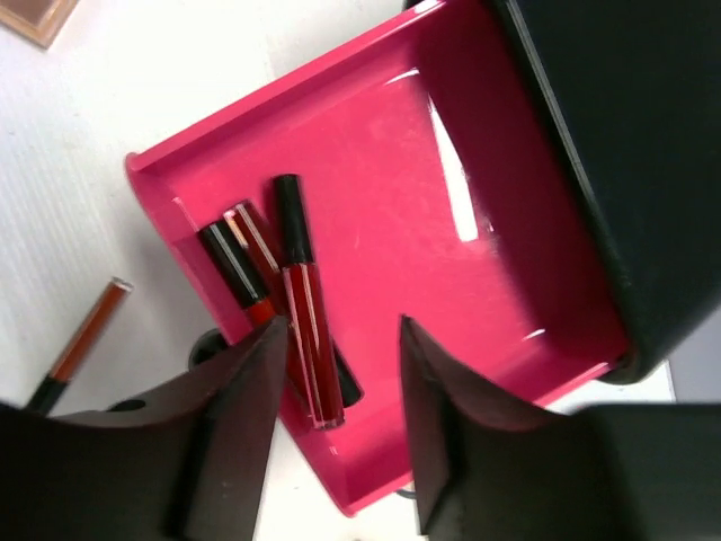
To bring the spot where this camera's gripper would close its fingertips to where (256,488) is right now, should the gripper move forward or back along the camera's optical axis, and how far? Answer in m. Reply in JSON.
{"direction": "back", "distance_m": 0.039}

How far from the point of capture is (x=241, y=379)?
9.5cm

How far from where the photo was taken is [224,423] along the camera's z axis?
0.084 metres

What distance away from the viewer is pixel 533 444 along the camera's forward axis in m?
0.045

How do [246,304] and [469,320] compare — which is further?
[469,320]

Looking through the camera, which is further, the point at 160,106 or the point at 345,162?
the point at 160,106

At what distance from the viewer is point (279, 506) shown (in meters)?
0.312

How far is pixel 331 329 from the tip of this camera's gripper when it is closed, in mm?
56

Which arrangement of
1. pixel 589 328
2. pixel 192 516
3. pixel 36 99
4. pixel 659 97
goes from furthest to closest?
1. pixel 36 99
2. pixel 589 328
3. pixel 659 97
4. pixel 192 516

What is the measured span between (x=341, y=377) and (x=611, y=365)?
0.393ft

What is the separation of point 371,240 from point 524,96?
84mm

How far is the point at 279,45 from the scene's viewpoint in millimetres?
297

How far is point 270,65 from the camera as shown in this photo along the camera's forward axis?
0.295m

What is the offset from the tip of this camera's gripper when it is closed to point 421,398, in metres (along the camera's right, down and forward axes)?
(0.020, 0.012, -0.047)

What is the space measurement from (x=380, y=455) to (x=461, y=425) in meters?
0.158

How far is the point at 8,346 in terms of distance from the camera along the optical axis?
0.824 feet

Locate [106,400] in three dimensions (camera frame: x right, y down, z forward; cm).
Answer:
(-15.7, 7.6, 27.0)

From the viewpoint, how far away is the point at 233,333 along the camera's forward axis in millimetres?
173

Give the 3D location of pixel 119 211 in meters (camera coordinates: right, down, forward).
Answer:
(-0.147, -0.040, 0.268)

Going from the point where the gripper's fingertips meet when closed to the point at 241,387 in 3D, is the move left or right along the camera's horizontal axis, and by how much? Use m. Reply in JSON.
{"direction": "left", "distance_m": 0.019}

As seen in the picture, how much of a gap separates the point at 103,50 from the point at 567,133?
26.4 centimetres

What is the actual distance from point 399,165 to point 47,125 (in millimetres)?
210

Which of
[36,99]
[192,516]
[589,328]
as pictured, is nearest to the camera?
[192,516]

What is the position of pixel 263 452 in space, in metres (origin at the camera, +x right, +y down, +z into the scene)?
(-0.026, 0.047, 0.117)

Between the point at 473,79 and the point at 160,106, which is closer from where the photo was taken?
the point at 473,79

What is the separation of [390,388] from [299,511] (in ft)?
0.545

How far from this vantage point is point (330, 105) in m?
0.184
